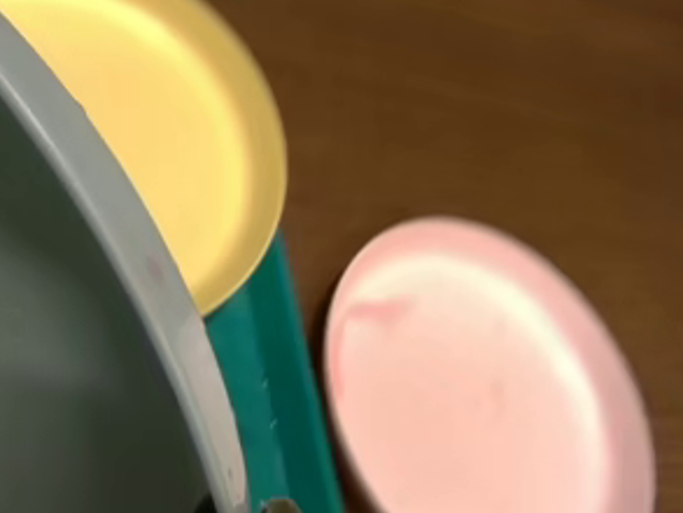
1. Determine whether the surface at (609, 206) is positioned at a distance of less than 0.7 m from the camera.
Yes
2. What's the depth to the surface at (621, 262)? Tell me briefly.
Close to 0.499 m.
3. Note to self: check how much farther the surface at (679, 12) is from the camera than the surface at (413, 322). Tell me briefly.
By about 0.351 m.
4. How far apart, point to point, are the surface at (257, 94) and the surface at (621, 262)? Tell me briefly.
About 0.264 m apart.
